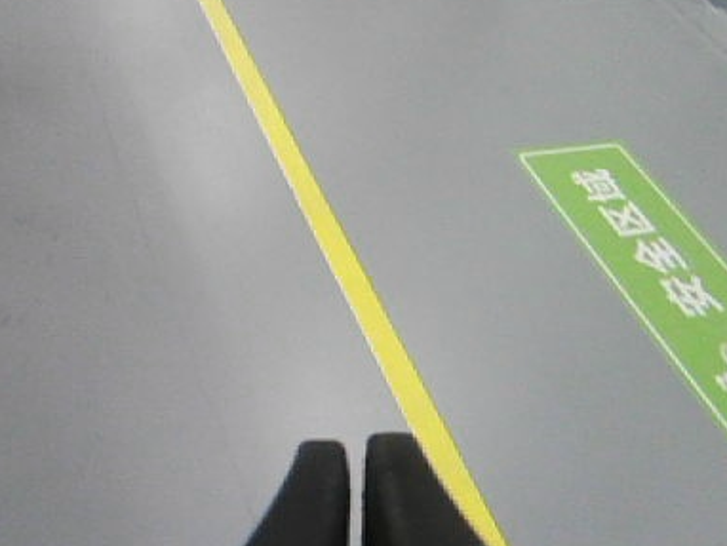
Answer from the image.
The difference in camera distance, pixel x=505, y=164 minus pixel x=569, y=375, is 40 centimeters.
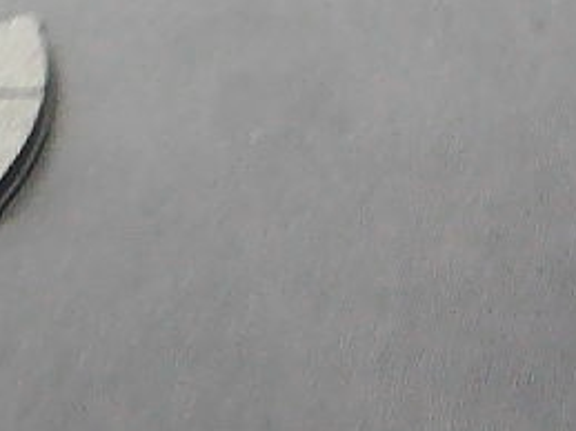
The difference in camera distance, pixel x=276, y=178 minus pixel x=563, y=429, is 7 centimeters.
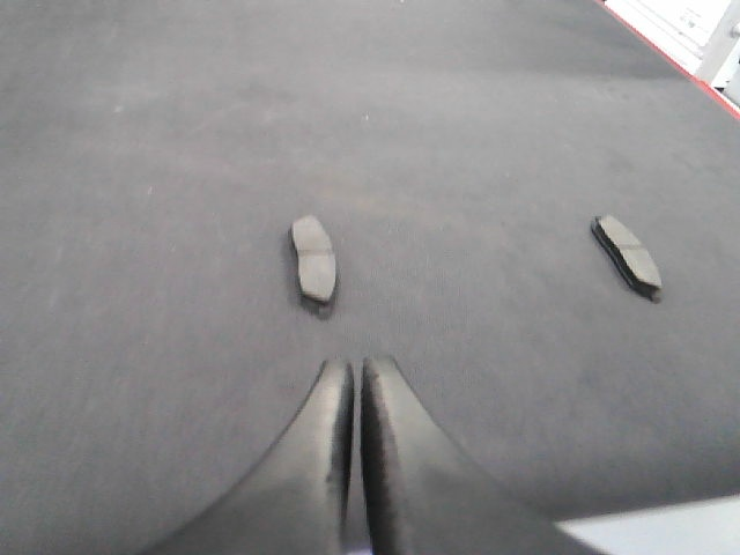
The difference in camera distance, pixel x=727, y=60 minus pixel x=342, y=84, is 22 centimeters.
